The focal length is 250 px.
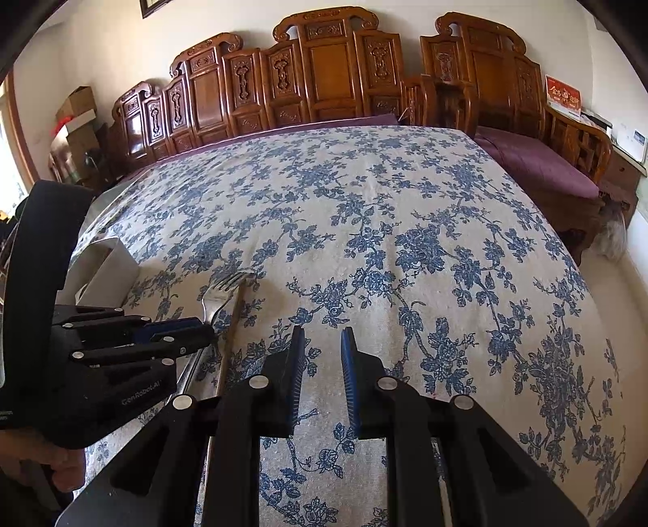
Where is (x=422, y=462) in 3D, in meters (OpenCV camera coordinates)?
(0.024, 0.046, 0.044)

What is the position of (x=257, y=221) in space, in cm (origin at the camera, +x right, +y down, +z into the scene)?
(-7.8, -6.3, 29.2)

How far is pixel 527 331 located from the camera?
5.64 inches

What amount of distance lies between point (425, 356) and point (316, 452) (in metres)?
0.094

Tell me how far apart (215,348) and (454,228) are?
254 millimetres

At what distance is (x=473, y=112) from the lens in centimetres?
48.5

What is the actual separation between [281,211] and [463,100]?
66.1 centimetres

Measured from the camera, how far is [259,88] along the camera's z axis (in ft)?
3.279

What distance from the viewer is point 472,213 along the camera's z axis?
24.8 centimetres

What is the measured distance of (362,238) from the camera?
242mm

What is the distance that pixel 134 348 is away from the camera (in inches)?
3.91

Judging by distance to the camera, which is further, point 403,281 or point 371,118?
point 371,118

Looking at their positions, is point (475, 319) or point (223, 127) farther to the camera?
point (223, 127)

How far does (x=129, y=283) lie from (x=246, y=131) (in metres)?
1.205

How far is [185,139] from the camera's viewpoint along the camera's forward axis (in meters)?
1.210

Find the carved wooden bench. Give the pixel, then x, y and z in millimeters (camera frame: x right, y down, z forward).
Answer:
[324, 73], at (10, -964, 918)

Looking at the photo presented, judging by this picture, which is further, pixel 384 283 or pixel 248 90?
pixel 248 90

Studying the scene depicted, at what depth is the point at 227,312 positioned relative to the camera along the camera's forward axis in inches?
7.99
